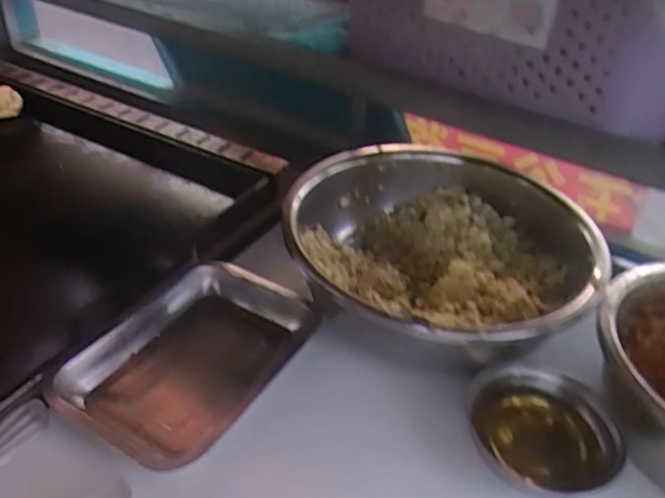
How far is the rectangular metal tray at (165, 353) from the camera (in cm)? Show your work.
Opposite edges: (263, 277), (102, 438)
Physical size ≈ 23.9 cm
Size in pixels = √((263 − 102)² + (438 − 277)²) = 228 px
Focal length ≈ 590 px
Depth = focal length × physical size ÷ size in pixels = 590 × 23.9 ÷ 228 = 61.8 cm
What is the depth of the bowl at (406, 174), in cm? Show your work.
Opposite edges: (291, 256), (611, 256)
Physical size ≈ 38.0 cm
Size in pixels = 611 − 291 = 320 px
Depth = focal length × physical size ÷ size in pixels = 590 × 38.0 ÷ 320 = 70.1 cm
